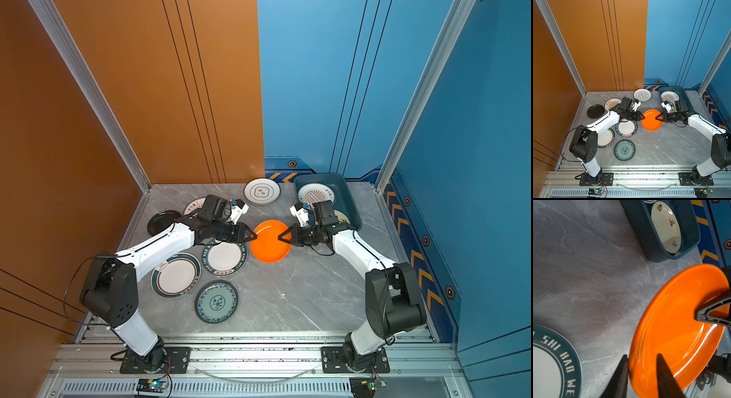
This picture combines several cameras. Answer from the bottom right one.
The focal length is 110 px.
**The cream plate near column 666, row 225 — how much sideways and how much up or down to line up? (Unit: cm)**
right 8.1; up 12.1

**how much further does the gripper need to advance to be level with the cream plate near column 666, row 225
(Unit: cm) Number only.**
37.9

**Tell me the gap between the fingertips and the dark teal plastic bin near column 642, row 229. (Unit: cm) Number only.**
26.4

